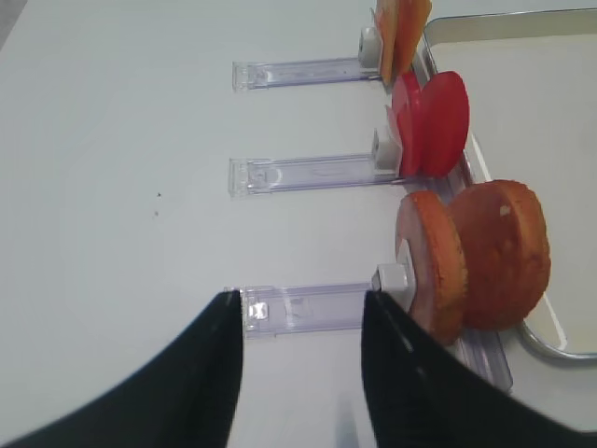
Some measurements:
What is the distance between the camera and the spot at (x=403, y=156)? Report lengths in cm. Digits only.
36.6
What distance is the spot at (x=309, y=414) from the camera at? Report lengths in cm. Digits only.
29.0
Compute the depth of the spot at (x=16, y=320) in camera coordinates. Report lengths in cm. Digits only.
33.5
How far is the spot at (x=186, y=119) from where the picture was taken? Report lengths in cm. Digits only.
45.3
